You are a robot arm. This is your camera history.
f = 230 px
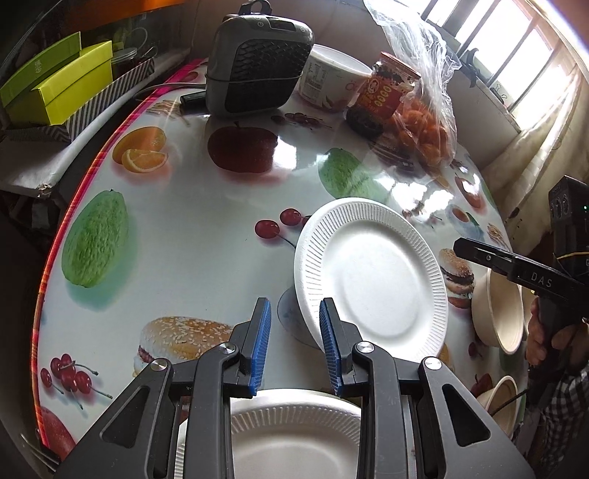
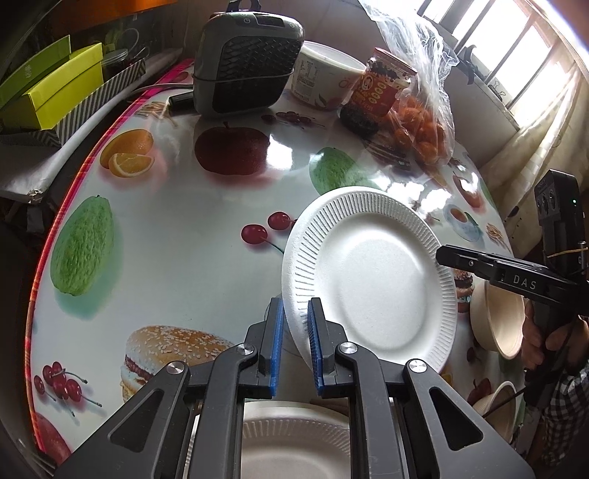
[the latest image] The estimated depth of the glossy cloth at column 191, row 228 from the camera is 6.6 inches.
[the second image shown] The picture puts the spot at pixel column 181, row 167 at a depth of 7.4 inches.
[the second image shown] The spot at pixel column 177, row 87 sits 9.4 inches from the camera.
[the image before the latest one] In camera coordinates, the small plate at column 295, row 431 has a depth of 4.7 inches.
